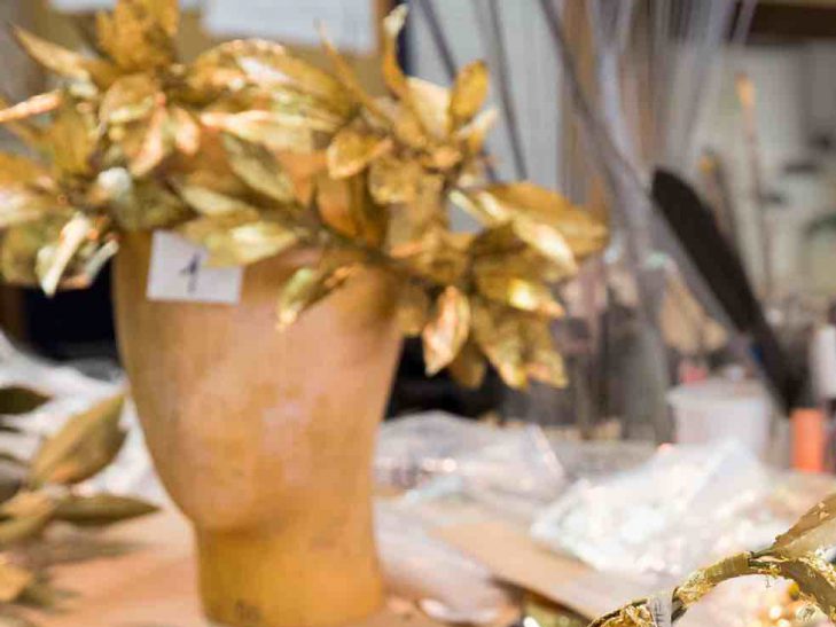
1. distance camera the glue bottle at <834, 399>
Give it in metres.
1.62
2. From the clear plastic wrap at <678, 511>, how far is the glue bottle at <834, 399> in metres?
0.20
